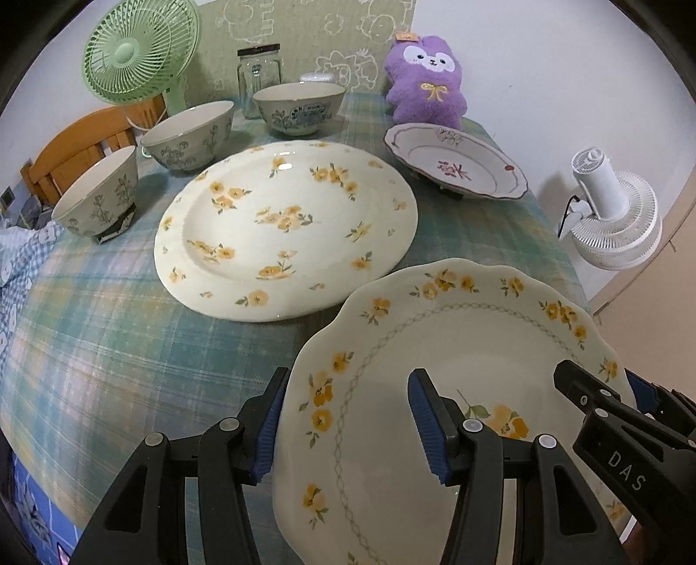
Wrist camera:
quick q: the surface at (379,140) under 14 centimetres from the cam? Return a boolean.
false
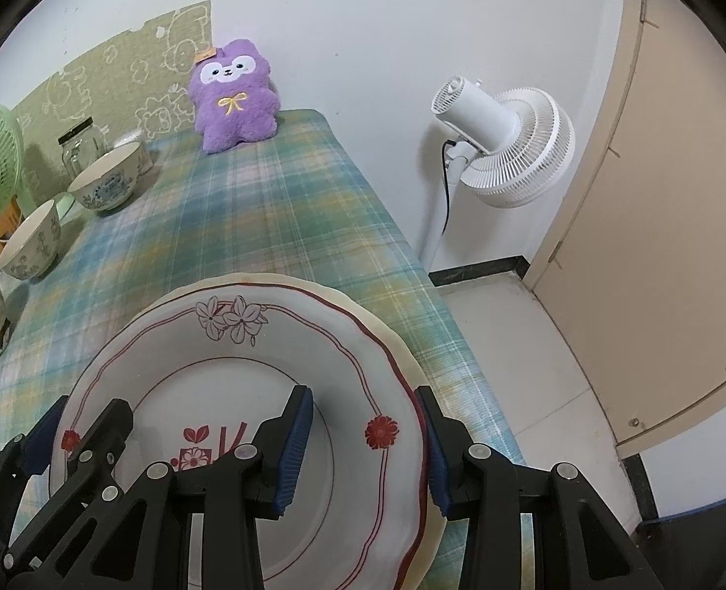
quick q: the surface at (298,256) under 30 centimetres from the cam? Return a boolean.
true
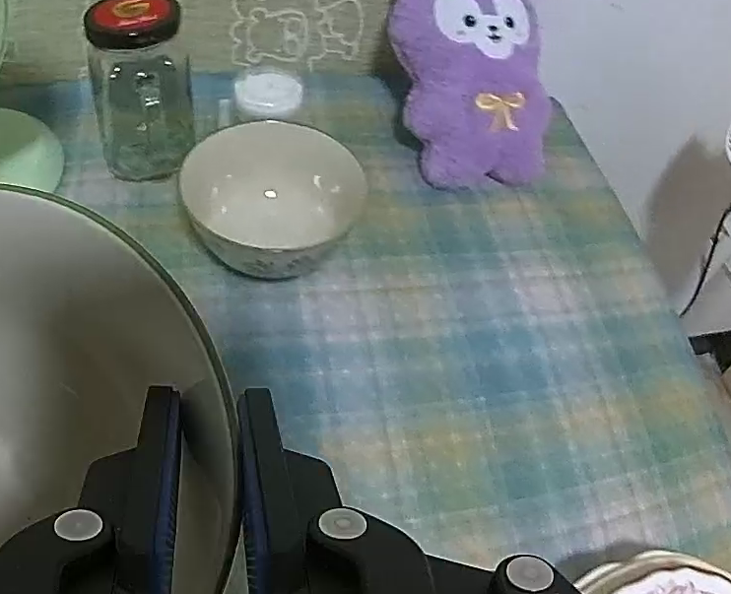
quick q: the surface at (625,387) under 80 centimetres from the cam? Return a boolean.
true
